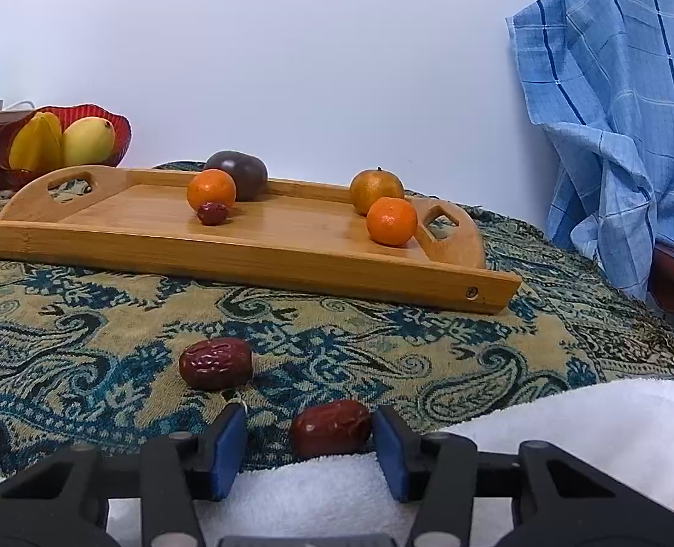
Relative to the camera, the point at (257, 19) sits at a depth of 70.4 centimeters.
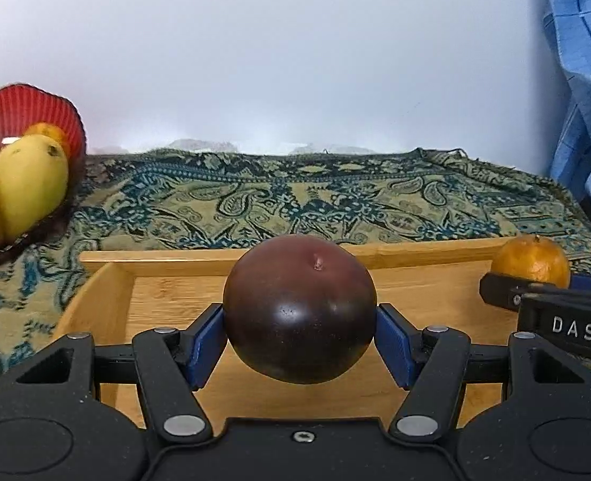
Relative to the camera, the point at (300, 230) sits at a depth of 36.0 centimeters.
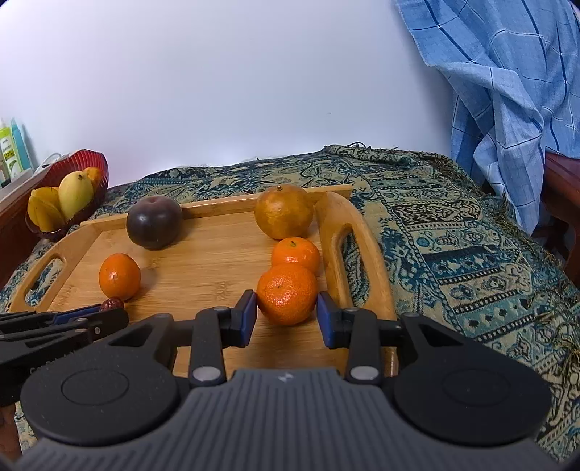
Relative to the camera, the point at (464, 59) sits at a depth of 35.6 centimeters.
